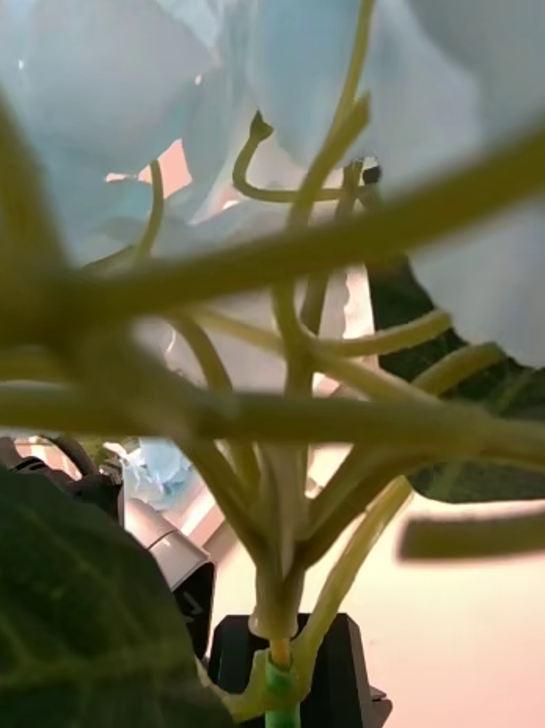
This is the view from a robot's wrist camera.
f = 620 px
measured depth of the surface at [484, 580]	40 centimeters.
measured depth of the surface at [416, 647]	40 centimeters.
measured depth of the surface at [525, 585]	38 centimeters.
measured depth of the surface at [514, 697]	35 centimeters.
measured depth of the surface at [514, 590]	38 centimeters.
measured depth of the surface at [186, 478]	63 centimeters.
